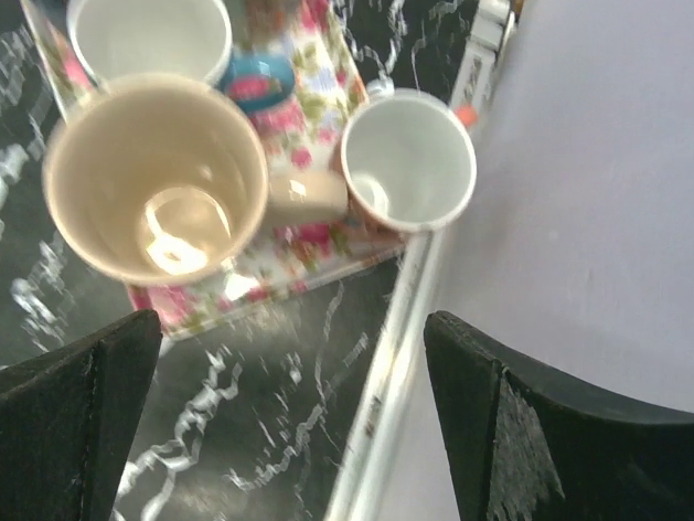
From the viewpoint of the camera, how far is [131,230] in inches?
11.80

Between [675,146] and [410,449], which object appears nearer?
[675,146]

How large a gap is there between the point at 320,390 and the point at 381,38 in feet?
0.948

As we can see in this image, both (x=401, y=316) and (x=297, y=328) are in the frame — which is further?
(x=401, y=316)

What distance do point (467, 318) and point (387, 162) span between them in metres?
0.125

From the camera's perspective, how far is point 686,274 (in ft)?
0.650

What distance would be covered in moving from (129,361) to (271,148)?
25.9 cm

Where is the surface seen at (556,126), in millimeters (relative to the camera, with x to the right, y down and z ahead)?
(142, -91, 336)

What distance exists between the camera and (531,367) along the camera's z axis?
9.9 centimetres

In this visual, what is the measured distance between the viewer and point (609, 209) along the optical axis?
254 mm

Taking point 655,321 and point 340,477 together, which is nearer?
point 655,321

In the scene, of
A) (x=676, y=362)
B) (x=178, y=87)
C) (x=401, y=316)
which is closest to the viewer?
(x=676, y=362)

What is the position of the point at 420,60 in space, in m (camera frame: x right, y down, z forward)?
(0.062, -0.169, 0.409)

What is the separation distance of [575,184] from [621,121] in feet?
0.132

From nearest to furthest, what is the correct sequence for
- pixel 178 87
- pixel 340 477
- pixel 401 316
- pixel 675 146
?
pixel 178 87 < pixel 675 146 < pixel 340 477 < pixel 401 316

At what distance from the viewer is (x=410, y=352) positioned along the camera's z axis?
37.8 centimetres

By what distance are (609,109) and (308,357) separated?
24.7 cm

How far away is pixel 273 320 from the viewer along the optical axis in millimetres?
343

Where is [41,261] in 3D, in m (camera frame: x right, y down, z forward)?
(-0.206, 0.000, 0.307)

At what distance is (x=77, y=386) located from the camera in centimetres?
9.4

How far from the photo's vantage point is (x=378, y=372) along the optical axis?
362 mm

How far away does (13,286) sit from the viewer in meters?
0.300

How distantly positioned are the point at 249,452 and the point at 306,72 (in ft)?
0.940
